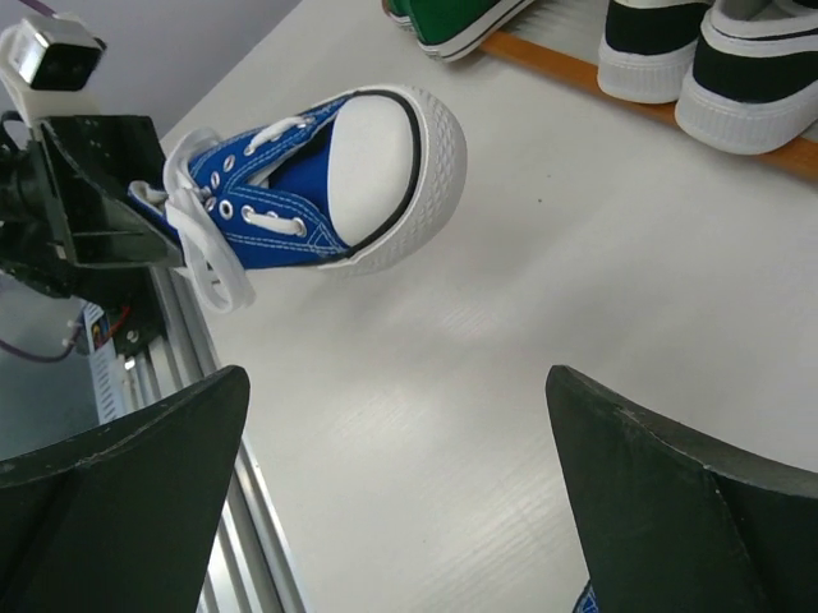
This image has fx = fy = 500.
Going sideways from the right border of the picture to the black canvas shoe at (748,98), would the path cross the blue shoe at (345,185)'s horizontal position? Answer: No
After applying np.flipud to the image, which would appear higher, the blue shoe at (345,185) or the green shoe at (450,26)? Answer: The blue shoe
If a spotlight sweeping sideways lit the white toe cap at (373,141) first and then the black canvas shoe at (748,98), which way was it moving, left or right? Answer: Right
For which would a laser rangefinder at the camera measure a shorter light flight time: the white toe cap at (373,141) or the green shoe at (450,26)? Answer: The white toe cap
